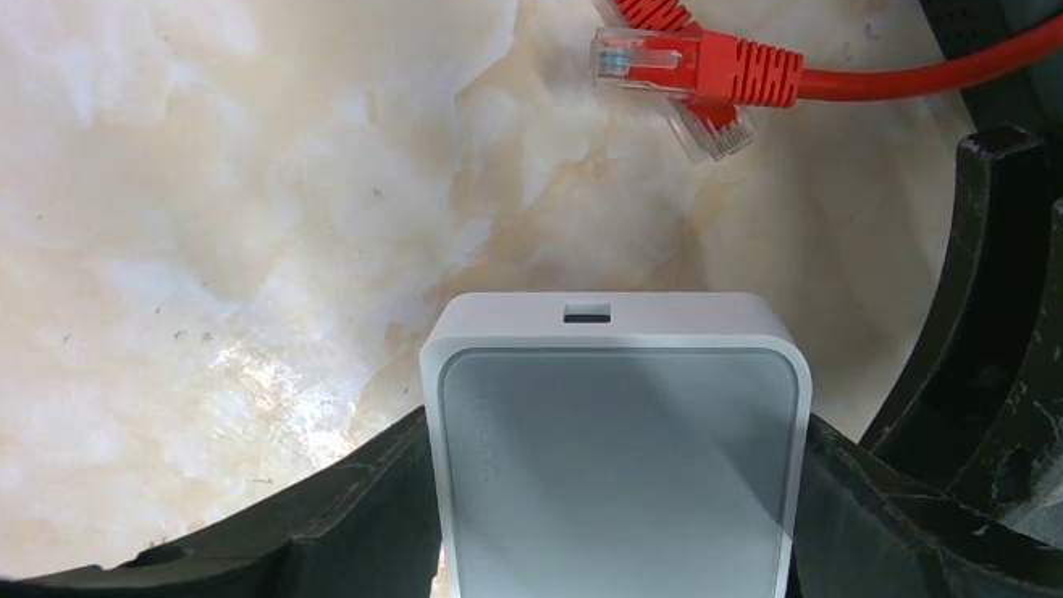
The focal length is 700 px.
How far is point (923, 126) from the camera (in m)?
0.177
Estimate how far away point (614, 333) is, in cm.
12.1
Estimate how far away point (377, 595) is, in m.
0.102
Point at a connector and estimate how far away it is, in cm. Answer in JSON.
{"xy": [711, 68], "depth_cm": 14.0}
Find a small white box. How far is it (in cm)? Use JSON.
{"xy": [621, 400], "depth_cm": 12.4}
